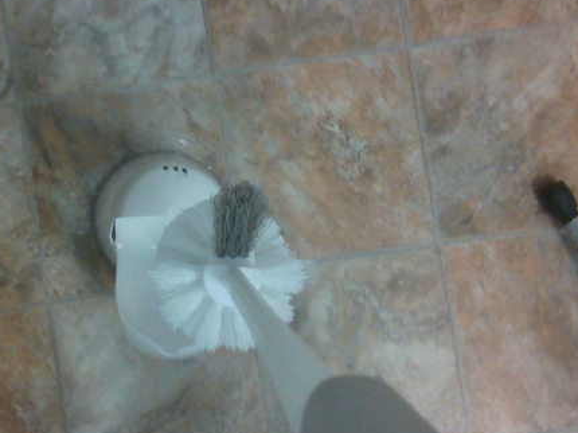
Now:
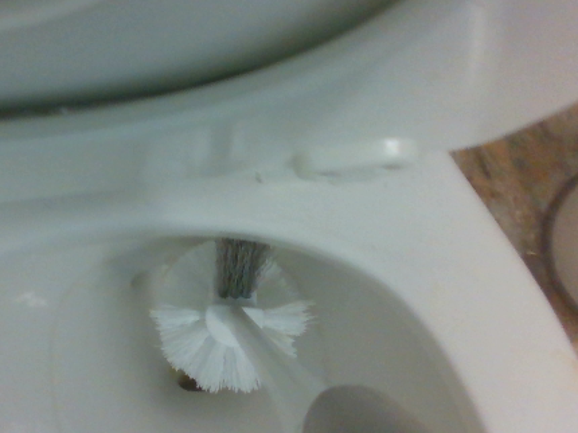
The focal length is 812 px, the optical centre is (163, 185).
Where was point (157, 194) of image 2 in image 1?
out of view
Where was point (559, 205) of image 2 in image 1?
[101, 183]
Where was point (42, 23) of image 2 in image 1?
out of view
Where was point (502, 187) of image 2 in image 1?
[57, 170]
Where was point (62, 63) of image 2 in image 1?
out of view
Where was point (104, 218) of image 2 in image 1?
out of view
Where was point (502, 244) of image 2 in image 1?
out of view
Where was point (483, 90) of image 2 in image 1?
out of view
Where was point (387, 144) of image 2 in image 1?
out of view
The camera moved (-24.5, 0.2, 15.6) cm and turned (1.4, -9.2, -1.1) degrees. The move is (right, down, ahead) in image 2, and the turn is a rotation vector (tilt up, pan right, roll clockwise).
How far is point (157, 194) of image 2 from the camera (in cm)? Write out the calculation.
Match in image 1: out of view, so can't triangulate
Depth by eye ≈ 32.1 cm
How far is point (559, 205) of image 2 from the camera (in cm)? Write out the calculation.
Match in image 1: (101, 183)
Lens distortion: small
Without the rotation = (101, 183) rotated by (-1.4, 9.2, 1.1) degrees = (232, 203)
Shift in x = 232 - 559 = -327 px
Pixels from centre = 232 - 163 = 69 px
Depth = (focal length * move right - pixels from centre * move ahead) / shift = (812 * (-24.5) - 69 * 15.6) / (-327) = (-19894 - 1076.4) / (-327) = -20970.4 / (-327) = 64.1 cm
